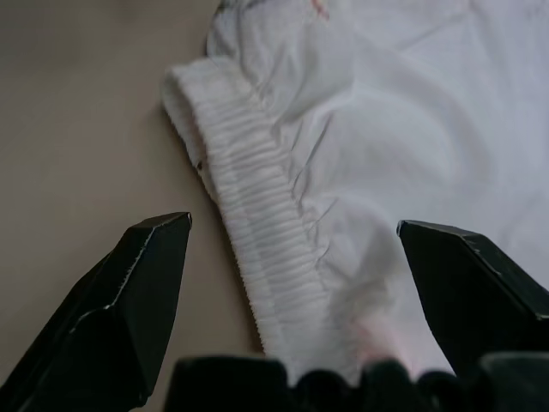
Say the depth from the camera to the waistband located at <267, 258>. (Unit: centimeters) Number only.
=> 11.1
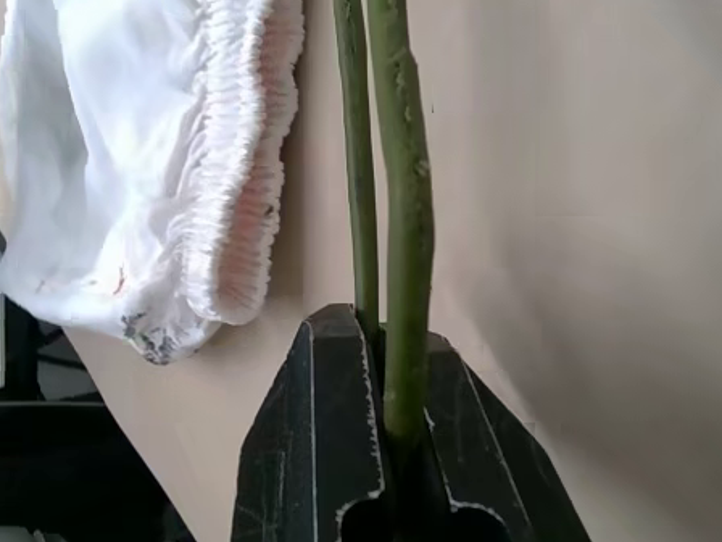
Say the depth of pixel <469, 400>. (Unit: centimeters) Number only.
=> 6.9
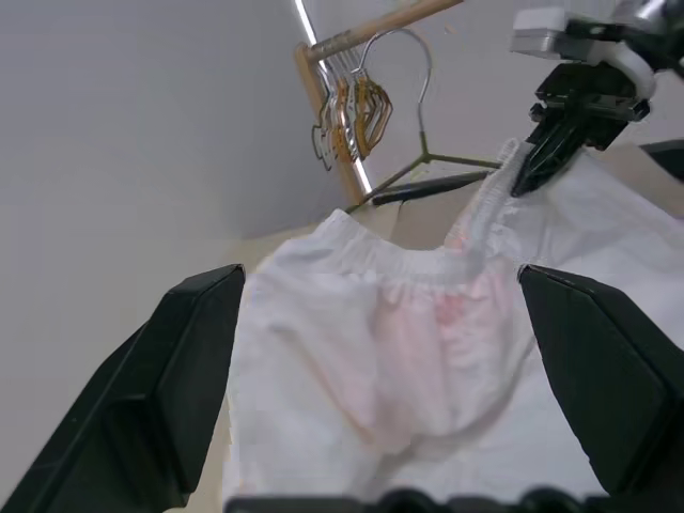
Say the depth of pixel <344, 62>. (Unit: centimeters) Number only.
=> 74.9
